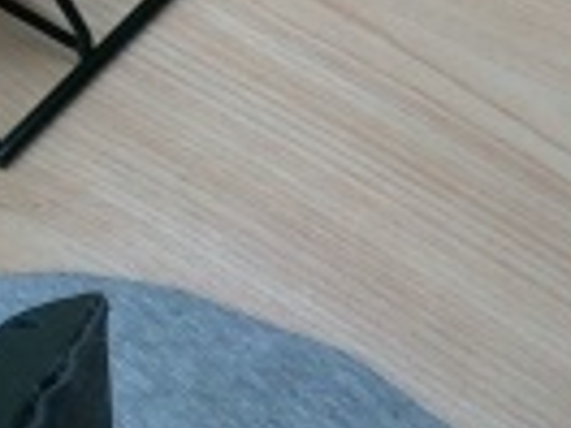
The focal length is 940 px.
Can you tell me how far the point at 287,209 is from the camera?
209mm

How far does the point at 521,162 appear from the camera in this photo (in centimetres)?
21.6

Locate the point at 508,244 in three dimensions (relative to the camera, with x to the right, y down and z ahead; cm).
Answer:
(4.9, 0.7, 20.5)

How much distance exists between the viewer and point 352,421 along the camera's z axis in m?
0.179

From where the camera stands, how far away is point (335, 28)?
0.770ft

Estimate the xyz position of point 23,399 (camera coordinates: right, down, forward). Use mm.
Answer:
(-20, 14, 72)

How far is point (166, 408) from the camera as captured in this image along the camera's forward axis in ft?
0.593

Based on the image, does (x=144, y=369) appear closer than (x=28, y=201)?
Yes

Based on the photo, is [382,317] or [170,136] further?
[170,136]

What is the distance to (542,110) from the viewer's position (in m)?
0.223

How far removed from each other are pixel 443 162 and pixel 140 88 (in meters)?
0.073

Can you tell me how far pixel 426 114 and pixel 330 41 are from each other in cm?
3.1

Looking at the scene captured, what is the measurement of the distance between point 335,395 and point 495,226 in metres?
0.055

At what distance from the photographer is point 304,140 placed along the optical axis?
21.8cm

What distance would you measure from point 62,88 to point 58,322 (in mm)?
146

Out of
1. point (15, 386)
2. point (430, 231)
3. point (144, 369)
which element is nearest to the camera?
point (15, 386)

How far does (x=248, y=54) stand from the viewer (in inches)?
9.07

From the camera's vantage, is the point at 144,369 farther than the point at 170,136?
No

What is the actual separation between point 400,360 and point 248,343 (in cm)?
3.1

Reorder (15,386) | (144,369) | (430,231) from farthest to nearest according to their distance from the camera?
(430,231) > (144,369) > (15,386)

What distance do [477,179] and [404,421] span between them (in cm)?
6.2

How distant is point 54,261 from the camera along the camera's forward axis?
0.203 metres

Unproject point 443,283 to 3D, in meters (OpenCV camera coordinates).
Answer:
(0.034, 0.015, 0.200)
